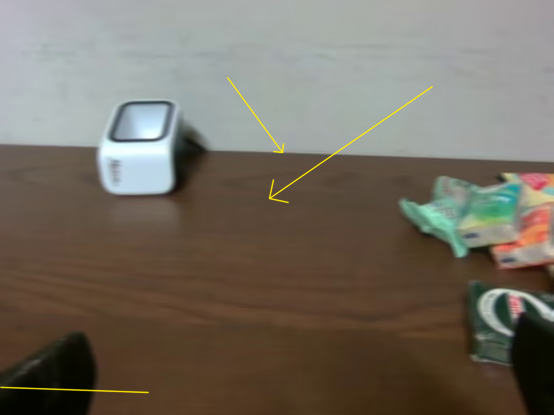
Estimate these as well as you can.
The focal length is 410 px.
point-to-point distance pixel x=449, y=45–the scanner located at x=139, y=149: 41.2 centimetres
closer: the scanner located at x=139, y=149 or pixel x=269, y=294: pixel x=269, y=294
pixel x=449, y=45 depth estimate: 52.2 centimetres
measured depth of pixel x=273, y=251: 41.0 centimetres
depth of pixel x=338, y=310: 34.0 centimetres
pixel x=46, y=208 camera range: 49.3 centimetres
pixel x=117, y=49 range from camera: 57.8 centimetres
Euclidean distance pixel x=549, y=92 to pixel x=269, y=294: 47.7 centimetres
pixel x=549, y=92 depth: 53.7 centimetres
